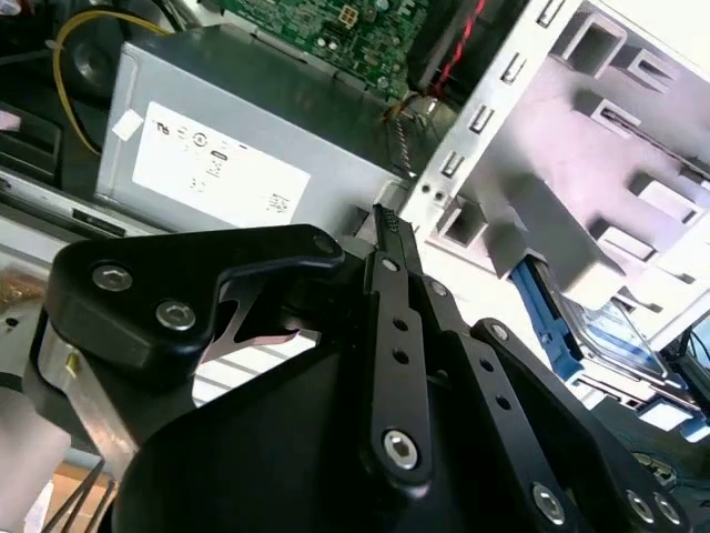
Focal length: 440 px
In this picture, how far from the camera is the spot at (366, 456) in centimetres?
approximately 6.3 centimetres
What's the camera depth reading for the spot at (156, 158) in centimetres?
approximately 20.9 centimetres
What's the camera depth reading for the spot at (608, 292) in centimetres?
approximately 25.3 centimetres
